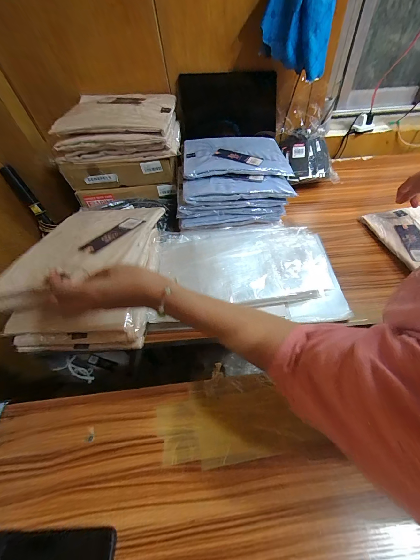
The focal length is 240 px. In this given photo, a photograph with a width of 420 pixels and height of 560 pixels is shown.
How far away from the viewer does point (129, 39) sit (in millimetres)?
625

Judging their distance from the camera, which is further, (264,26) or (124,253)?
(264,26)

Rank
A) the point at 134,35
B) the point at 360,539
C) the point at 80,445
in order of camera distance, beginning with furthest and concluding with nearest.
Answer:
the point at 134,35
the point at 80,445
the point at 360,539

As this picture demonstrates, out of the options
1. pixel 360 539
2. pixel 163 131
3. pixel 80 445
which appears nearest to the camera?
pixel 360 539

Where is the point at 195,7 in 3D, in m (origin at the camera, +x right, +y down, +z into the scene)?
(-0.032, -0.640, 0.496)

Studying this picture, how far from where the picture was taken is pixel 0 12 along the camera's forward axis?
1.629 ft

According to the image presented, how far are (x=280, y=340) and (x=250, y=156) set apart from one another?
45.9 centimetres

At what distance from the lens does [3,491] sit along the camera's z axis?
36.2 cm

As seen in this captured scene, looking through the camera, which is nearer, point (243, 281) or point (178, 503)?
point (178, 503)

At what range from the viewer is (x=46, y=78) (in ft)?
2.200

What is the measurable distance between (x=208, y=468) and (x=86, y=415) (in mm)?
197

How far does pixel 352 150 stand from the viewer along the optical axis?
779 mm

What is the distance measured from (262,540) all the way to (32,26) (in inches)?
40.88

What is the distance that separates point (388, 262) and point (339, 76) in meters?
0.614

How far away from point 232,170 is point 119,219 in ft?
0.876

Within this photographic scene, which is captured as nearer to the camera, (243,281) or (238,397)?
(238,397)

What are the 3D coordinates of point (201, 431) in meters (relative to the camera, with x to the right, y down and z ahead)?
(-0.008, 0.211, 0.370)

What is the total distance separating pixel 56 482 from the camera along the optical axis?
0.359m

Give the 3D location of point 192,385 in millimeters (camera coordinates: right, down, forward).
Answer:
(-24, 163, 407)

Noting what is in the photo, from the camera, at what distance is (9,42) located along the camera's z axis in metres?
0.558

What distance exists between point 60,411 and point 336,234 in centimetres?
65.3

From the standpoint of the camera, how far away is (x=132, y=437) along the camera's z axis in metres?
0.379

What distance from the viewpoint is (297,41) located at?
1.523 ft
